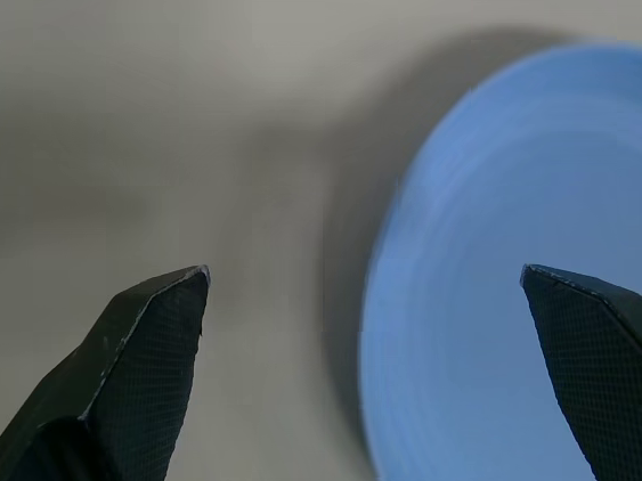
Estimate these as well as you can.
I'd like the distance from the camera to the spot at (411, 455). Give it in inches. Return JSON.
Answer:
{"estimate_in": 5.6}
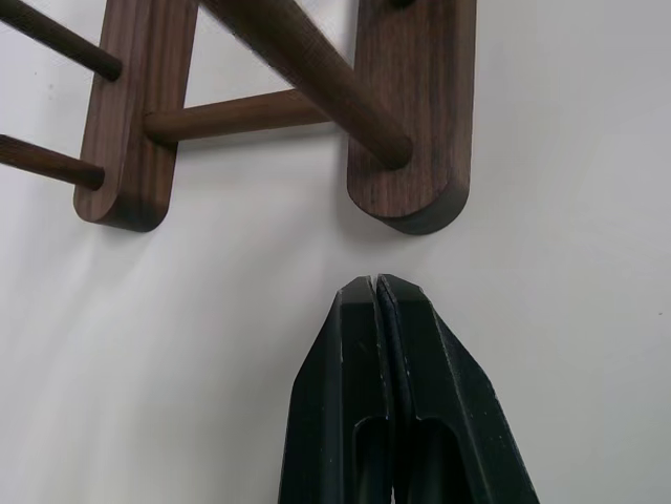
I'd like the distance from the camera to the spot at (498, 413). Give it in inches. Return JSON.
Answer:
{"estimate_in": 2.4}
